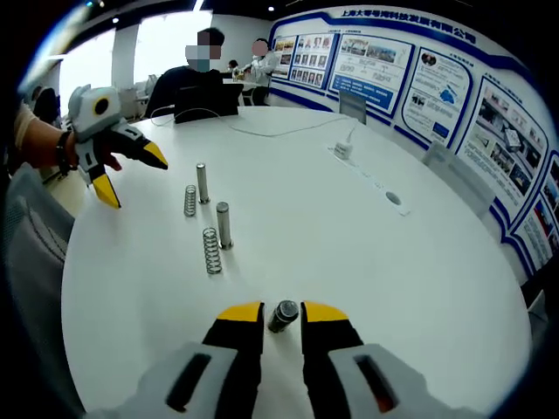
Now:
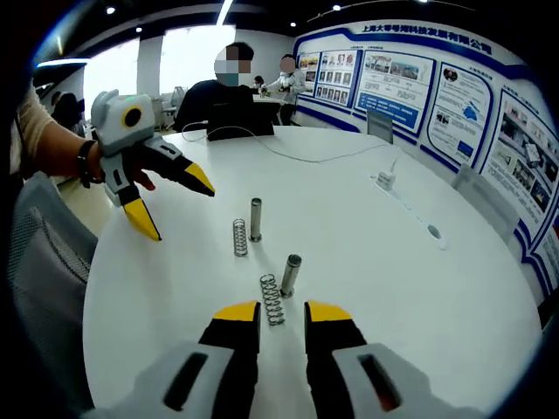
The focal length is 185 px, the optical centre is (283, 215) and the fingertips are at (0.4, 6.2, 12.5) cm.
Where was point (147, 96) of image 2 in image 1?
[114, 87]
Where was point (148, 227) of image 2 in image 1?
[110, 197]
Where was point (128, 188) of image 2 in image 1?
[97, 166]
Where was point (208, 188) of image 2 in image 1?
[162, 162]
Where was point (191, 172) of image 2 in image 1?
[149, 149]
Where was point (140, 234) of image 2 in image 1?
[105, 205]
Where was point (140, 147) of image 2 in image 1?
[108, 131]
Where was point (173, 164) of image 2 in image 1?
[134, 144]
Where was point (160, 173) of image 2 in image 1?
[125, 154]
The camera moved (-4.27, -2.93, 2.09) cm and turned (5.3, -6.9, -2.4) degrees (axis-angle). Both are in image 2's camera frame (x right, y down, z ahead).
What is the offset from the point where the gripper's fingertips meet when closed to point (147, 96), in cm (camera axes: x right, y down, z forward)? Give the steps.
Same point in image 1: (114, 87)
Lens distortion: too large to triangulate
Depth by eye ~ 13.3 cm
Right of the camera ~ -15.5 cm
Down from the camera ~ -13.6 cm
Offset = (right, down, depth) - fingertips = (-15.5, -13.6, 13.3) - (0.4, 6.2, 12.5) = (-15.9, -19.8, 0.8) cm
Between the fingers? no
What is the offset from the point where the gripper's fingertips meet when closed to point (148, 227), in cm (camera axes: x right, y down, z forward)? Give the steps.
Same point in image 1: (110, 197)
Lens distortion: too large to triangulate
Depth by eye ~ 13.4 cm
Right of the camera ~ -12.1 cm
Down from the camera ~ 1.1 cm
Offset = (right, down, depth) - fingertips = (-12.1, 1.1, 13.4) - (0.4, 6.2, 12.5) = (-12.5, -5.1, 0.9) cm
Between the fingers? no
